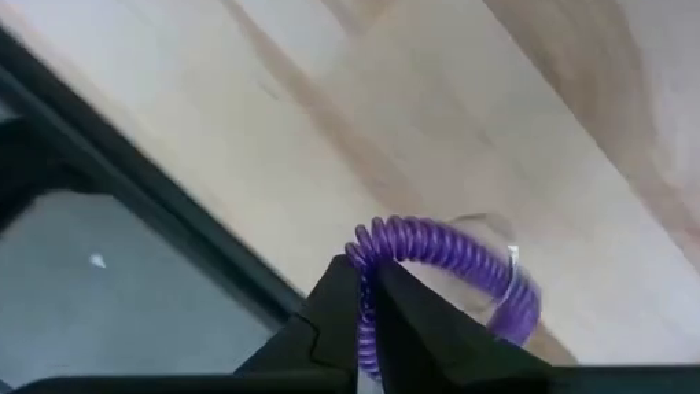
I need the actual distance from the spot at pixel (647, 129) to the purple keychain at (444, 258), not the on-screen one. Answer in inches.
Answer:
2.3 in
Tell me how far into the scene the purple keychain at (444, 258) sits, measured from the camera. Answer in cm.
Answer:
11.7 cm
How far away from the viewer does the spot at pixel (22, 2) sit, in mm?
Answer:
115 mm
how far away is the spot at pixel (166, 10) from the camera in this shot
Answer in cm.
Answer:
11.2 cm
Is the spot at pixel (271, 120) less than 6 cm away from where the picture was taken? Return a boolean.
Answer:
false
